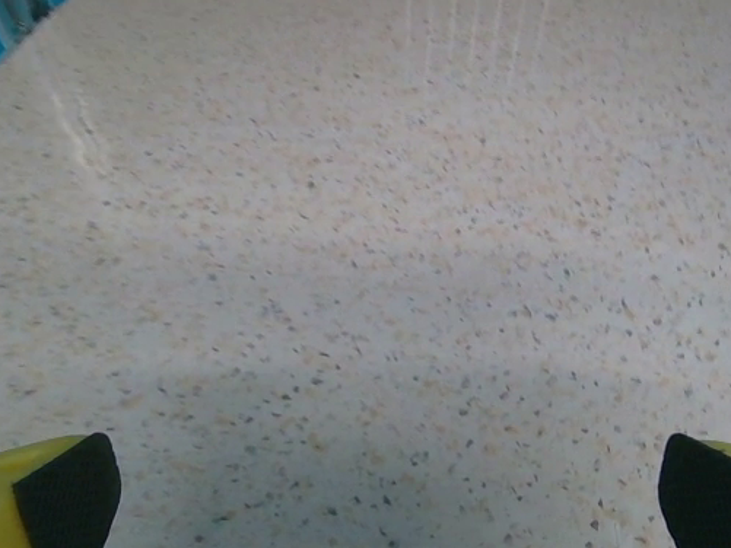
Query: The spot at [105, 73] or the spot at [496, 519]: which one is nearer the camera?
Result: the spot at [496, 519]
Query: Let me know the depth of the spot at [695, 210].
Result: 260 mm
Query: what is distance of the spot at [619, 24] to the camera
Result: 386 mm
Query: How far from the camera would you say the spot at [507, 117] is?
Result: 314 mm
